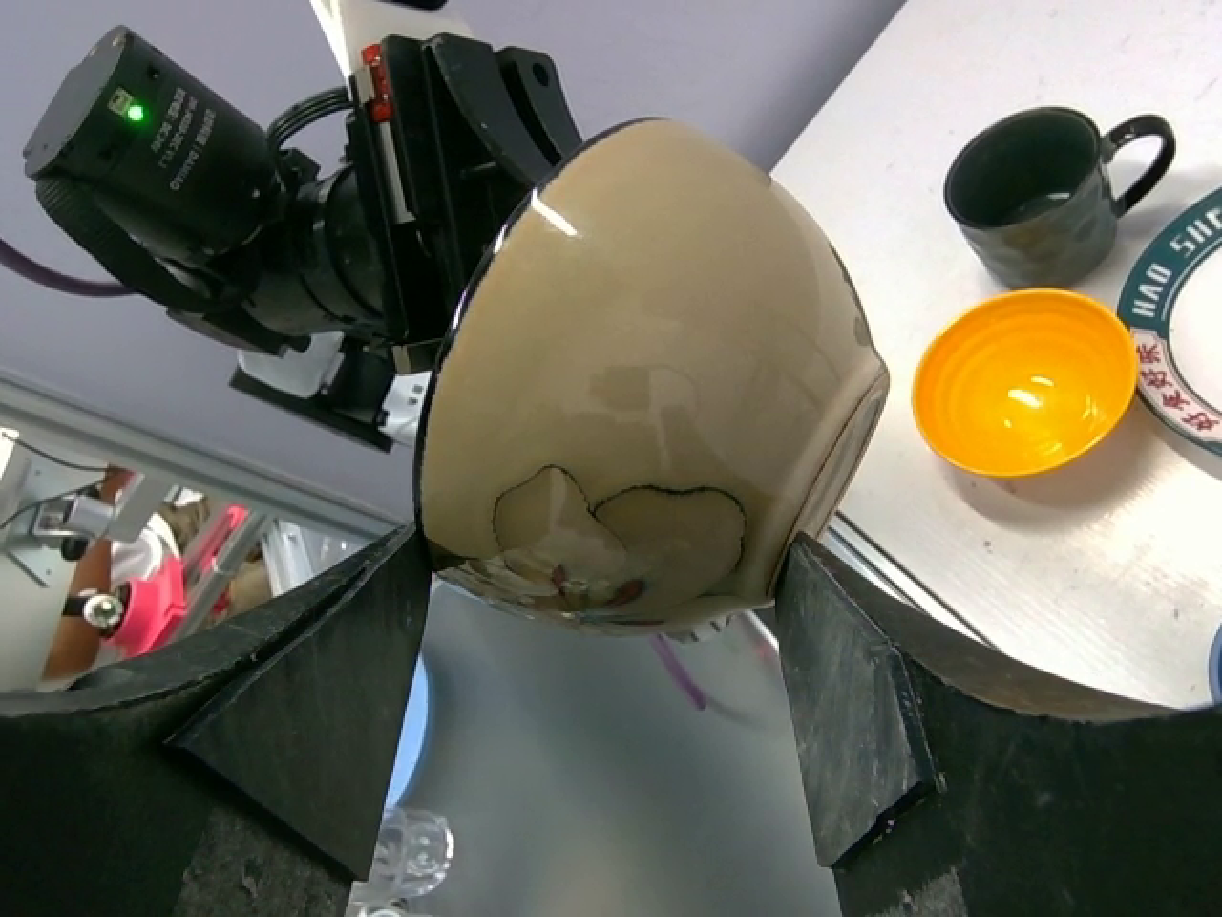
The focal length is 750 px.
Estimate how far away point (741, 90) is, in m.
0.722
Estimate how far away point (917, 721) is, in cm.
7.5
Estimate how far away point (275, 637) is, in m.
0.090
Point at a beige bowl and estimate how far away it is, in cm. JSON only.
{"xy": [659, 390], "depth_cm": 11.5}
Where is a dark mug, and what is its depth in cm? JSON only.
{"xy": [1051, 234], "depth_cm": 45.7}
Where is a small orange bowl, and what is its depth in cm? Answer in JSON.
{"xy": [1028, 377], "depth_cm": 48.3}
